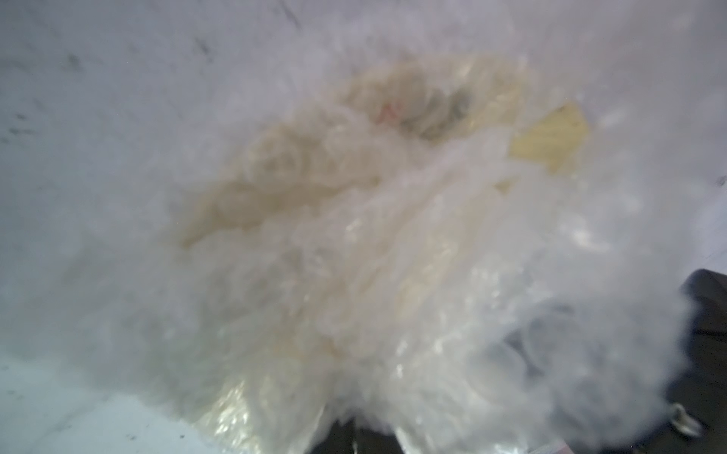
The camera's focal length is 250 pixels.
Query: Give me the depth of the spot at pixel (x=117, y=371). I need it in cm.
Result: 8.5 cm
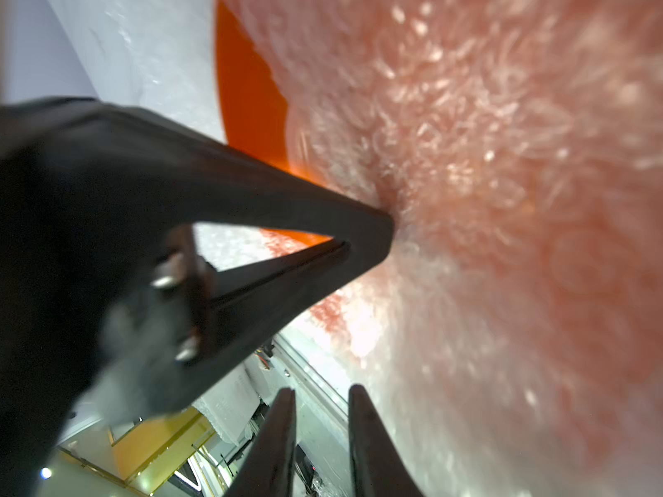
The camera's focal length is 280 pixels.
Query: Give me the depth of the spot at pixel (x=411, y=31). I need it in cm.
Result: 6.3 cm
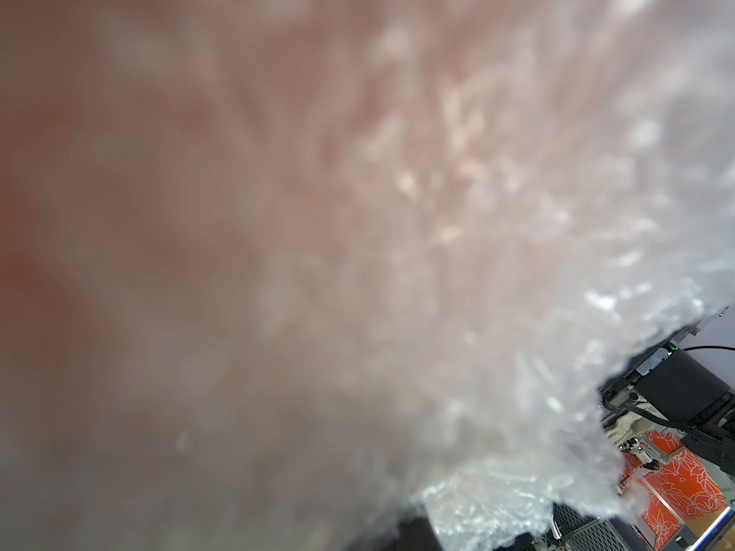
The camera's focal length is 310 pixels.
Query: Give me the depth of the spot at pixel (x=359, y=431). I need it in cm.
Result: 8.8 cm
